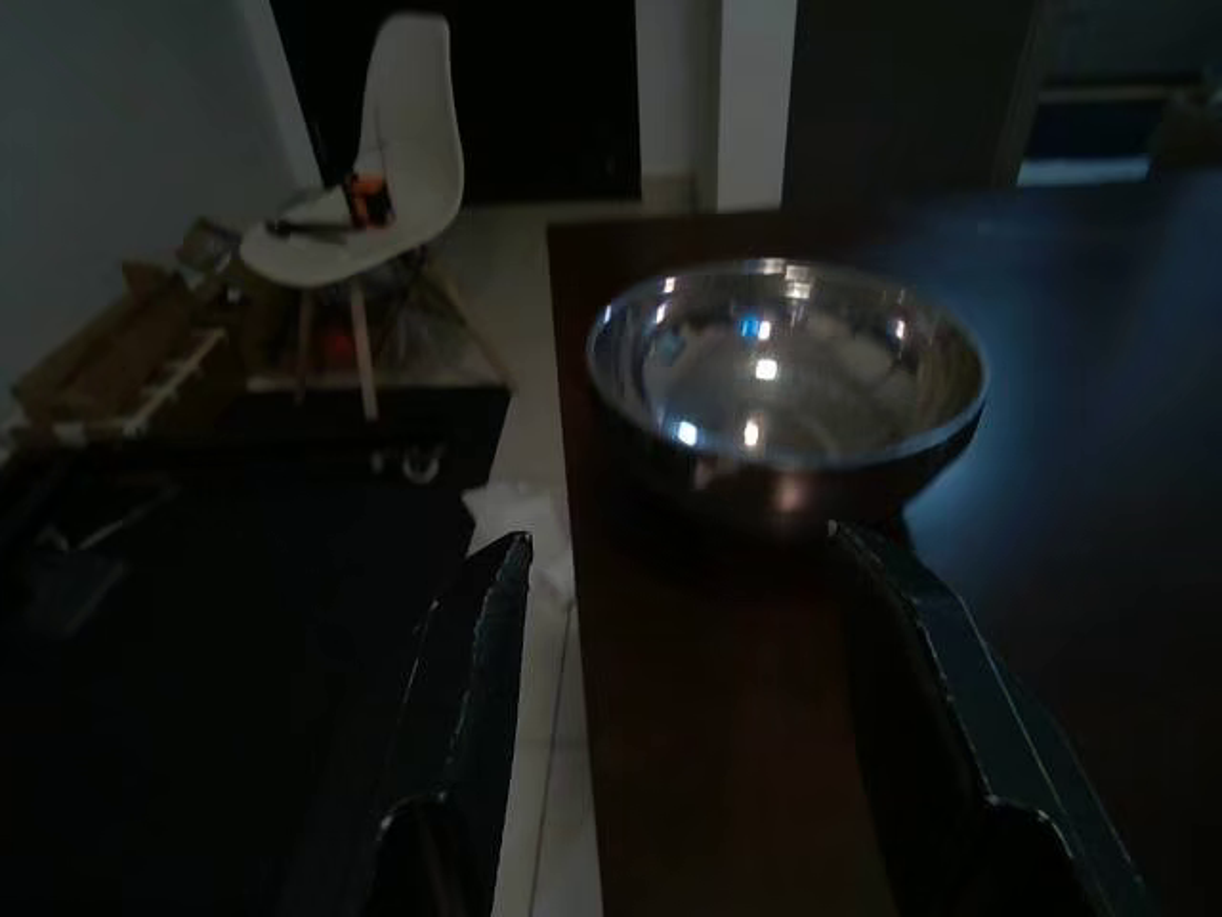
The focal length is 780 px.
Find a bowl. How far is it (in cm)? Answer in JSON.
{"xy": [787, 396], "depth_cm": 36.5}
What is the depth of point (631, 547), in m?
0.343
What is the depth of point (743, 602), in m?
0.311
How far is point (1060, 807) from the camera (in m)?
0.064
